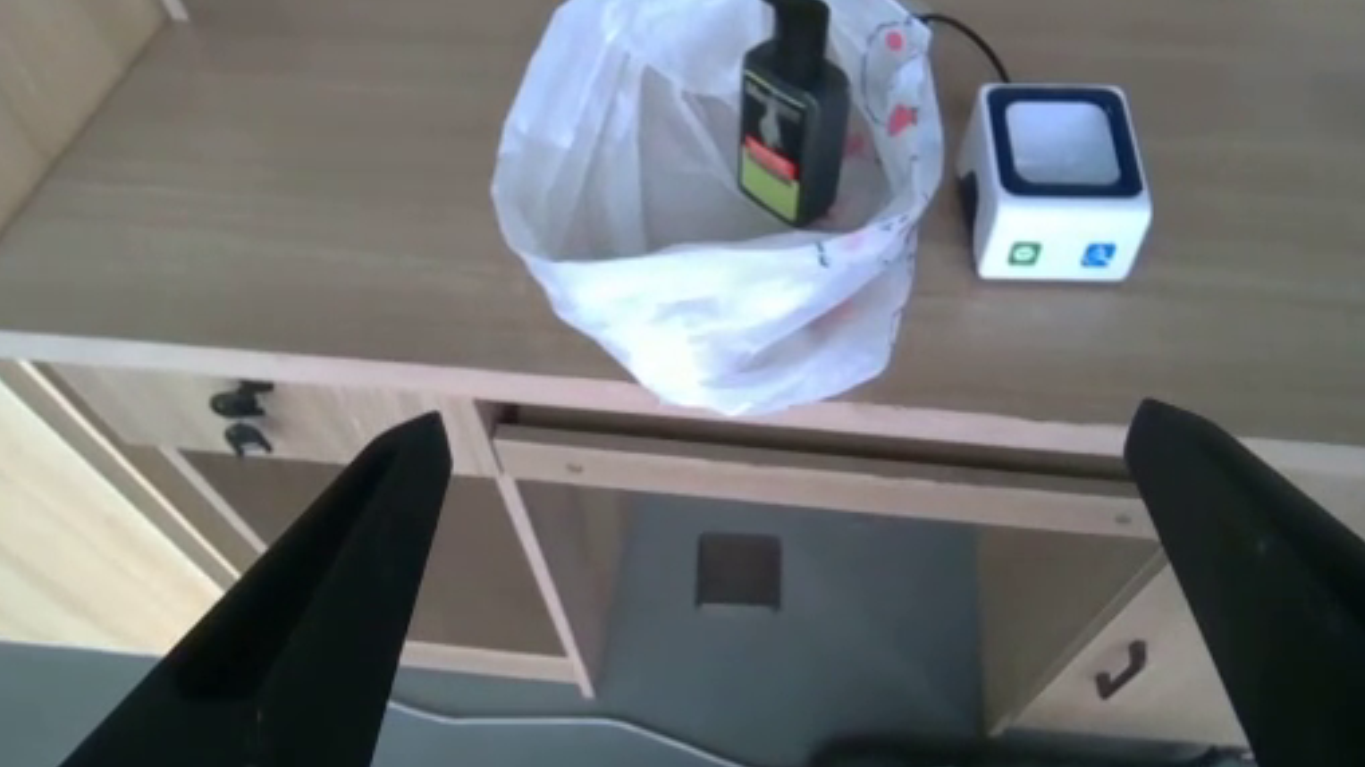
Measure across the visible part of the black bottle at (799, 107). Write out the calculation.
Physical size ≈ 6.2 cm
Edges: (744, 105), (846, 110)
Apparent size = √((846 − 744)² + (110 − 105)²) = 102 px
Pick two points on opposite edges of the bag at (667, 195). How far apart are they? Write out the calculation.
Physical size ≈ 25.8 cm
Edges: (494, 195), (931, 195)
Apparent size = 931 − 494 = 437 px
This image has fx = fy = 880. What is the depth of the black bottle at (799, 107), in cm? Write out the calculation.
Depth = focal length × physical size / apparent size = 880 × 6.2 / 102 = 53.5 cm
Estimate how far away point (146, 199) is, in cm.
57.9
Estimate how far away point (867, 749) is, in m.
1.103
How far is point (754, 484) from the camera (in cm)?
61.0
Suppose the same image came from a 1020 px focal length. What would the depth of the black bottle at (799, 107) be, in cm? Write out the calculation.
Depth = focal length × physical size / apparent size = 1020 × 6.2 / 102 = 62.0 cm
